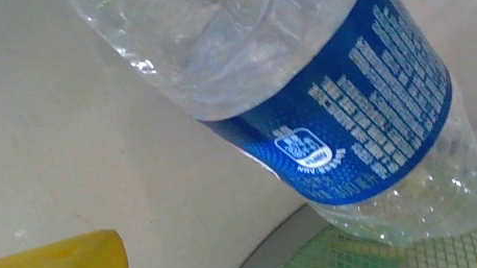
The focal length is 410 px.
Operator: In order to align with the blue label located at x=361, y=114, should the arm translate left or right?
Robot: right
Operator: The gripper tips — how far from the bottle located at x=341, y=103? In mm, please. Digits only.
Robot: 36
